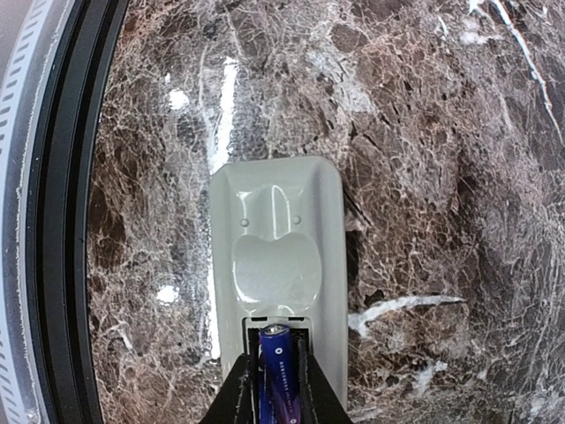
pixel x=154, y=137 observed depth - 13 centimeters
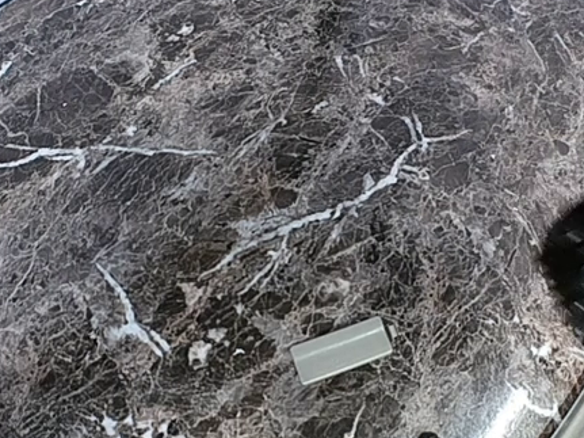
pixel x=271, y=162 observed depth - 31 centimeters
